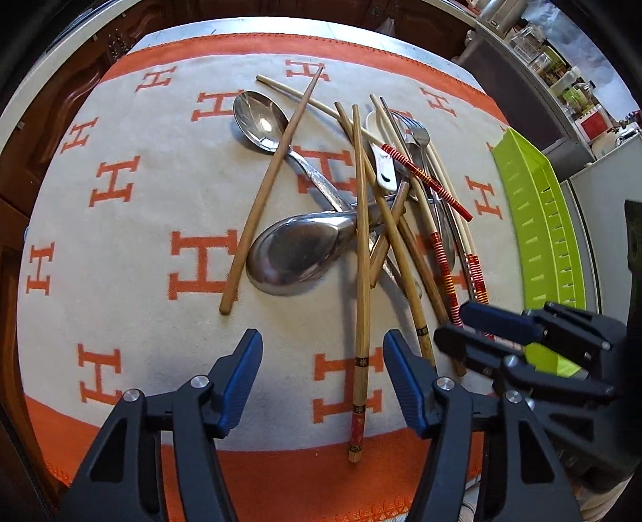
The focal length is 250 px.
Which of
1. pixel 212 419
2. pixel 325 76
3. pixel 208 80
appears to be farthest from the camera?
pixel 325 76

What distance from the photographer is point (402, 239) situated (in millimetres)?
175

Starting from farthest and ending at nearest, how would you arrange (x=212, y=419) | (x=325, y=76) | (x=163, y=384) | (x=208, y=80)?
(x=325, y=76) → (x=208, y=80) → (x=163, y=384) → (x=212, y=419)

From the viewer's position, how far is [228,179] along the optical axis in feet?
0.511

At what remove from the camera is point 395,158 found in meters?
0.172

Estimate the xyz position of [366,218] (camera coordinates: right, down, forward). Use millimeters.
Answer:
(27, -31, 138)

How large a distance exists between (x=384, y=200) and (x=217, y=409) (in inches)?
5.49

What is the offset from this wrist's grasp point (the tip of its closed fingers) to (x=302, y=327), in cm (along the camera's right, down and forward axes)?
(-1.0, -0.2, 1.5)

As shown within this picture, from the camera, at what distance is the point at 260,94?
15.6 centimetres

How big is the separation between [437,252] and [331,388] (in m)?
0.120

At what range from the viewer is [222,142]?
16.1 centimetres

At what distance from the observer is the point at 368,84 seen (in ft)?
0.703

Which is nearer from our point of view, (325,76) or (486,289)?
(486,289)

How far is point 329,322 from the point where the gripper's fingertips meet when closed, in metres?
0.020

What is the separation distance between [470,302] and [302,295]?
0.115m

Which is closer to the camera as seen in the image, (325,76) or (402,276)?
(402,276)

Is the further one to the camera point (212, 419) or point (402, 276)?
point (402, 276)

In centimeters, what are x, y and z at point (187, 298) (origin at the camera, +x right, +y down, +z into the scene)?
(-8.0, 1.6, 13.4)

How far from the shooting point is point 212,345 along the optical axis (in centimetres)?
13.1

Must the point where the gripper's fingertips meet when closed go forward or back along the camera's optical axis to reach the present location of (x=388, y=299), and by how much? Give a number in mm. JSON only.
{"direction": "forward", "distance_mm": 30}

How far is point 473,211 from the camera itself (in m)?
0.200

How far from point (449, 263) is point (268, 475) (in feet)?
0.660

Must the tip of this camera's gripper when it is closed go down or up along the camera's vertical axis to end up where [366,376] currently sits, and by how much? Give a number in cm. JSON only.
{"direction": "down", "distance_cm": 2.4}

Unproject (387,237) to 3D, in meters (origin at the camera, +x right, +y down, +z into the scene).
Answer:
(0.042, -0.022, 0.149)

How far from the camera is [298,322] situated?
0.145 m

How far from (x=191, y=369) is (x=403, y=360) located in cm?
11.8

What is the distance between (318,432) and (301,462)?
0.026 m
